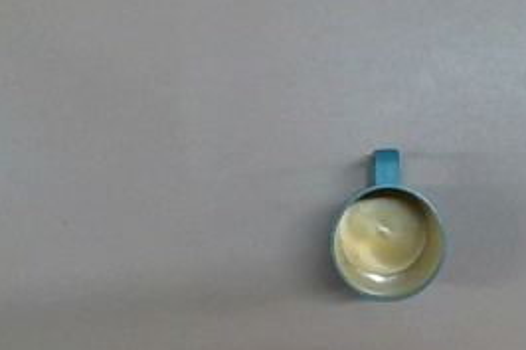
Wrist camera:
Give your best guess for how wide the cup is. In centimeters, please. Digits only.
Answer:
9
